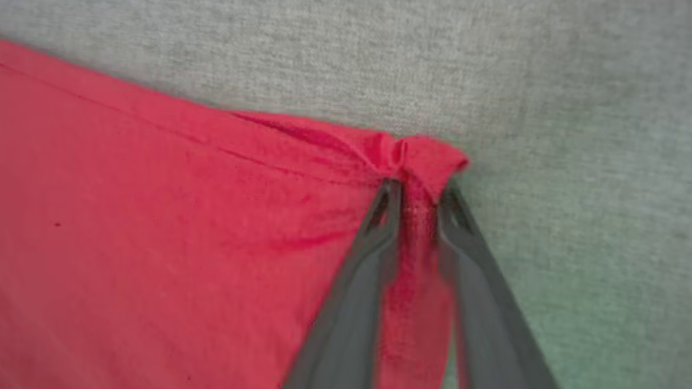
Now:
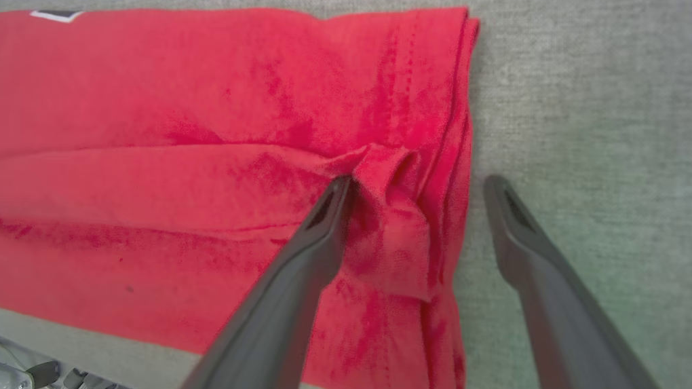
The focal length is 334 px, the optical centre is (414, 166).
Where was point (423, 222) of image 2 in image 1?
moved
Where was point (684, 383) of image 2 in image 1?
out of view
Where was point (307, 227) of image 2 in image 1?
on the gripper
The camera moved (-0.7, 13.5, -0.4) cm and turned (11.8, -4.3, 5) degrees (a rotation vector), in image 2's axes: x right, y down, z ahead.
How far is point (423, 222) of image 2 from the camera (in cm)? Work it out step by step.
Same point in image 1: it moved, so can't triangulate
Estimated depth ≈ 9.0 cm
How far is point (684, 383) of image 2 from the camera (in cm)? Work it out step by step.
Same point in image 1: out of view, so can't triangulate
Estimated depth ≈ 9.1 cm
